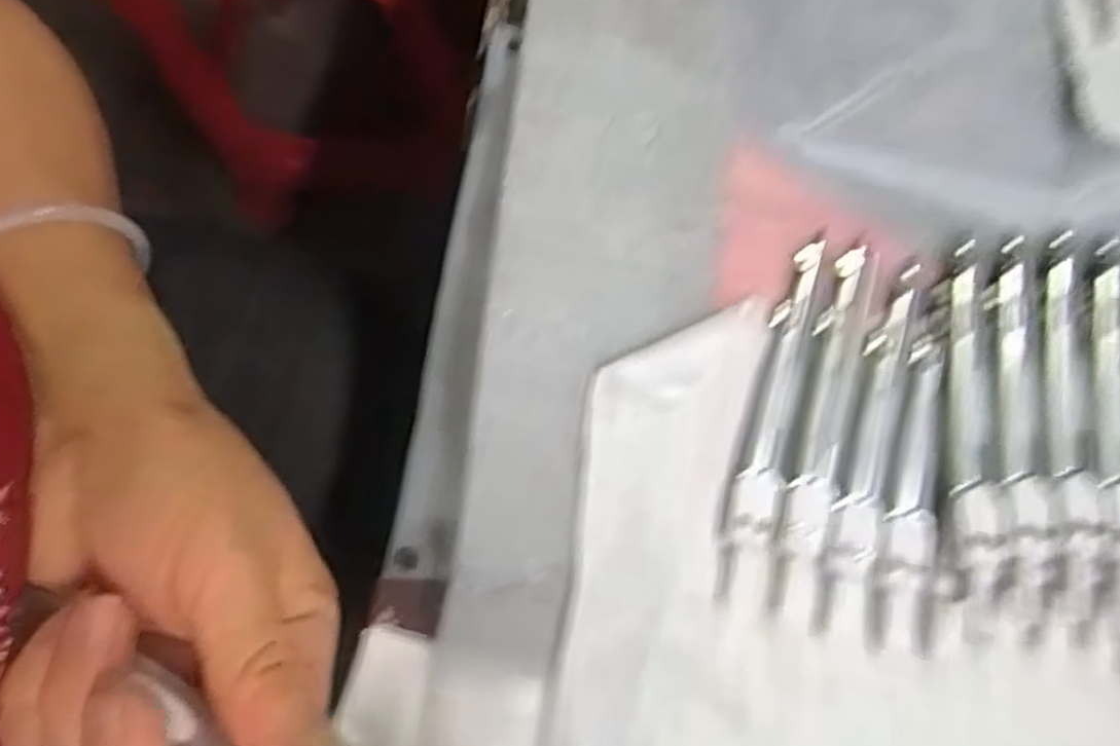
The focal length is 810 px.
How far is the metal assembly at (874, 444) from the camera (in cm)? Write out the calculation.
Endpoints: (916, 262), (818, 625)
Actual size: about 12.6 cm
Size in pixels = sqrt((916 - 818)^2 + (625 - 262)^2) = 376 px
Distance from the camera = focal length * actual size / size in pixels = 810 * 12.6 / 376 = 27.1 cm
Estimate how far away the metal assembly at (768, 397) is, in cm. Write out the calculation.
Endpoints: (791, 262), (728, 595)
Actual size: about 11.3 cm
Size in pixels = sqrt((791 - 728)^2 + (595 - 262)^2) = 339 px
Distance from the camera = focal length * actual size / size in pixels = 810 * 11.3 / 339 = 27.0 cm
